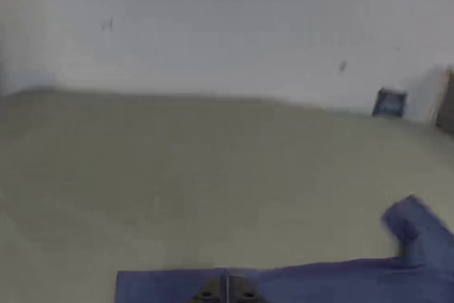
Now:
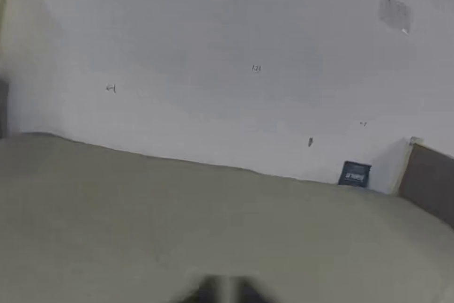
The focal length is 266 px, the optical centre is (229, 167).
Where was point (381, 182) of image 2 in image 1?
[417, 112]
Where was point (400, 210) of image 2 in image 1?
[443, 145]
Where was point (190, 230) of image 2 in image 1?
[229, 183]
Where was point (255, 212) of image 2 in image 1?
[299, 152]
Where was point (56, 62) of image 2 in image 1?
[39, 9]
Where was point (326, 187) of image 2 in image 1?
[363, 118]
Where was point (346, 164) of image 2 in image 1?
[380, 94]
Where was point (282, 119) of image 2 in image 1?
[310, 42]
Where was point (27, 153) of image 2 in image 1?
[18, 116]
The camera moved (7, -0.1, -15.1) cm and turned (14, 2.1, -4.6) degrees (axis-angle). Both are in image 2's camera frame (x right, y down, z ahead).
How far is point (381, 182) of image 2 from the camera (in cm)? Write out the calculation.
Same point in image 1: (417, 112)
Lens distortion: too large to triangulate
Depth ≈ 138.3 cm
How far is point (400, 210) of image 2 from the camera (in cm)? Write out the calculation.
Same point in image 1: (443, 145)
Lens distortion: too large to triangulate
Depth ≈ 103.8 cm
